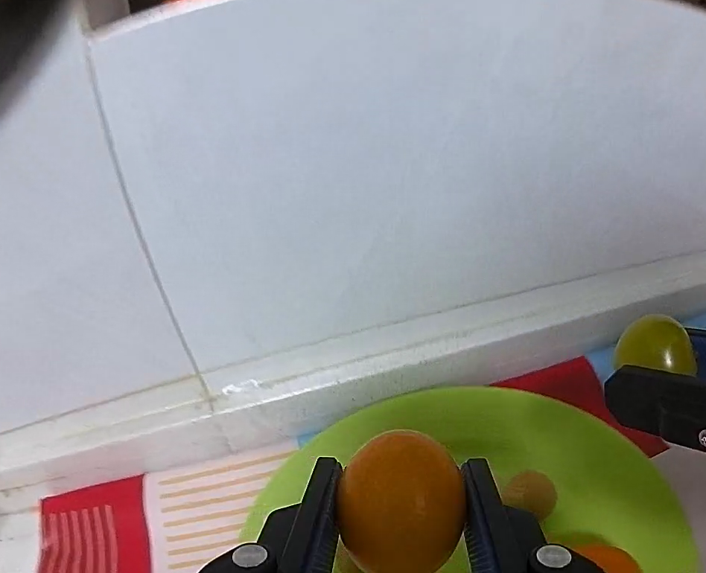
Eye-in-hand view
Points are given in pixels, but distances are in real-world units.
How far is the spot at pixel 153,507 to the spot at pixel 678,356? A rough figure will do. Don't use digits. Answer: twenty-seven centimetres
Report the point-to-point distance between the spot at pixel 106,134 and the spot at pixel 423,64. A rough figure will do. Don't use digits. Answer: fourteen centimetres
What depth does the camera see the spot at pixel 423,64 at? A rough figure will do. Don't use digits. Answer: nineteen centimetres
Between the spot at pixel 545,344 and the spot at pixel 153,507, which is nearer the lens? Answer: the spot at pixel 153,507
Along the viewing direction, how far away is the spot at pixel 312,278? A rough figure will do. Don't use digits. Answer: twenty-three centimetres
